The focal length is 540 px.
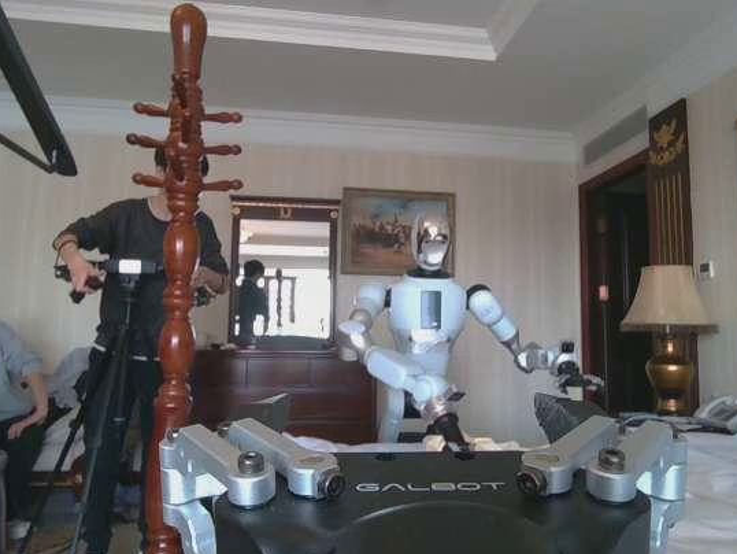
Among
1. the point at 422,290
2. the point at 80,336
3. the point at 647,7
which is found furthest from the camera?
the point at 80,336

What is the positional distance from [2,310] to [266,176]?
1.884m

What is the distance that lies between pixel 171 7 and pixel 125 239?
139.8 cm

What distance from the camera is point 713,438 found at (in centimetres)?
164.6

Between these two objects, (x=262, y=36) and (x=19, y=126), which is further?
(x=19, y=126)

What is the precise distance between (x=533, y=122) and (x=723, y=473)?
3105 millimetres

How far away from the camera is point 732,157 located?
2542mm

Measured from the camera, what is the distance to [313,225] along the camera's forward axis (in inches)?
147.15

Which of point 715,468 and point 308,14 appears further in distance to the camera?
point 308,14

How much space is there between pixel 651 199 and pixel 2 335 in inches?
143.98

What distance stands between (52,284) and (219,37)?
1.934 metres

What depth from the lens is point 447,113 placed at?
147.66 inches

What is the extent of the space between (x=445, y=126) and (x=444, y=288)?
2.327 m

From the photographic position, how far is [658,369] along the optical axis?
8.464 ft

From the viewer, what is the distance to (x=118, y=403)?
6.662ft

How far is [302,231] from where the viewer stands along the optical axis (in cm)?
372.6

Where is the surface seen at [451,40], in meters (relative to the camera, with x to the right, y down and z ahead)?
(0.460, -1.302, 2.962)

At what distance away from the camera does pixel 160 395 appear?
1.268 metres

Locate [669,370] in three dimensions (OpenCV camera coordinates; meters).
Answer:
(1.454, 0.454, 2.544)

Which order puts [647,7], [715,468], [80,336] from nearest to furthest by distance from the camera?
[715,468] → [647,7] → [80,336]

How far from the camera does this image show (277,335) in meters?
3.616

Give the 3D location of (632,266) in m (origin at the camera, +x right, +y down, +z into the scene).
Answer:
(1.900, -0.074, 3.811)

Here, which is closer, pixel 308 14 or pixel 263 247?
pixel 308 14
